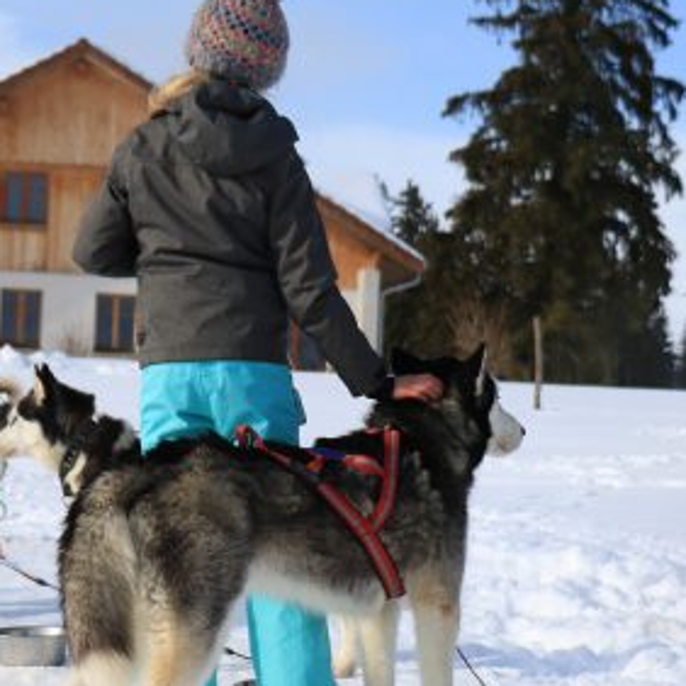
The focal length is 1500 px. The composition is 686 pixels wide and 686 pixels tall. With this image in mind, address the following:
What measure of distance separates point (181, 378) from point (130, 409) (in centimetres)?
1451

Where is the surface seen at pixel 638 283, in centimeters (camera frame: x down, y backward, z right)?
(-157, -4084, 791)

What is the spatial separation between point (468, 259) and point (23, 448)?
33.2 meters

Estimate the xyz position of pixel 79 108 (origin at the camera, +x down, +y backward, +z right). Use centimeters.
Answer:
(-501, -3254, -565)

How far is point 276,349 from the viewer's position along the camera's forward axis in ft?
14.6

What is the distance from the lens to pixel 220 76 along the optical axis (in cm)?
437

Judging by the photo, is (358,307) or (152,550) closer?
(152,550)

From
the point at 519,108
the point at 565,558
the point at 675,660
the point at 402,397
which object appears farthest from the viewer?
the point at 519,108

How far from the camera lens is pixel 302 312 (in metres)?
4.25

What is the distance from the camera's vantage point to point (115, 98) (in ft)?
107

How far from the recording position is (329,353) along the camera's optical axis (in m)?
4.39

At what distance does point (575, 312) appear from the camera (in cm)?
3990

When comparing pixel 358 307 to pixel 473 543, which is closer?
pixel 473 543

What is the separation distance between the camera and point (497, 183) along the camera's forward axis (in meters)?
39.7

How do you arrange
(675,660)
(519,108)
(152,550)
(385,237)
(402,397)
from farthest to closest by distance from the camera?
1. (519,108)
2. (385,237)
3. (675,660)
4. (402,397)
5. (152,550)

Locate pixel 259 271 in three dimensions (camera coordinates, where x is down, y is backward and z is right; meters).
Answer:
(-0.21, -4.37, -0.24)

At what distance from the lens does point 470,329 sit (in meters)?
29.7

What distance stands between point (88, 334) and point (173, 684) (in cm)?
2912

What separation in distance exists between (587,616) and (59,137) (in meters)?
26.9

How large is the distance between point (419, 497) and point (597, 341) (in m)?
37.2

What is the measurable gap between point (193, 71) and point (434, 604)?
1689mm

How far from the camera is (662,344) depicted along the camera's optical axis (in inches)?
2479

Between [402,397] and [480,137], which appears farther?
[480,137]
